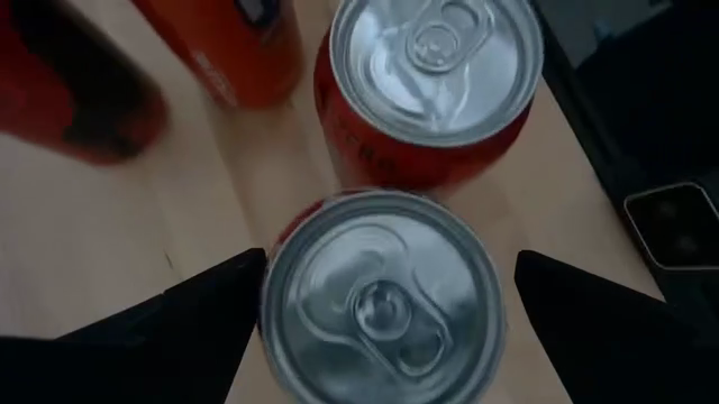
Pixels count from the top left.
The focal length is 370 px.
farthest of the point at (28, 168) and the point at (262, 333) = The point at (28, 168)
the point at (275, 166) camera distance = 21.5 centimetres
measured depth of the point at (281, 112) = 22.1 centimetres
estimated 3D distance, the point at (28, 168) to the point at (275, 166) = 14.7 centimetres
